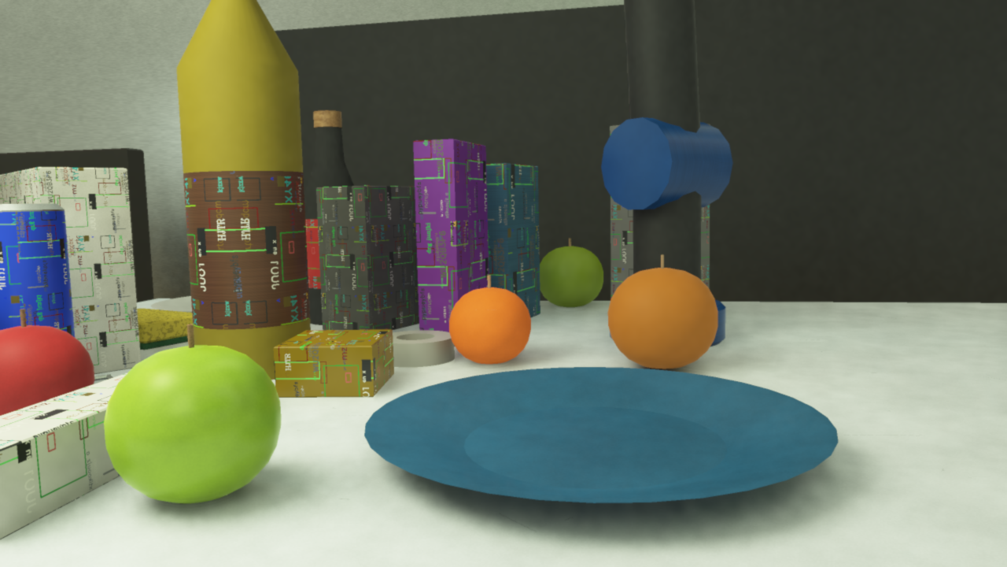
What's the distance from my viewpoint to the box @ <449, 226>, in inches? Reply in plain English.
The box @ <449, 226> sits about 26.8 inches away.
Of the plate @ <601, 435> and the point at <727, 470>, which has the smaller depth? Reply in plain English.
Closer: the point at <727, 470>
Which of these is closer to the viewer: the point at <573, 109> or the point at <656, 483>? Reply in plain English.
The closer one is the point at <656, 483>.
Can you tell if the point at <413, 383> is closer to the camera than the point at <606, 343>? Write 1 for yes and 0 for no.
1
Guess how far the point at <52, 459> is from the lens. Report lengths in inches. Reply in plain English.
12.9 inches.
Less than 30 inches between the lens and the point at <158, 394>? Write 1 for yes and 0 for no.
1
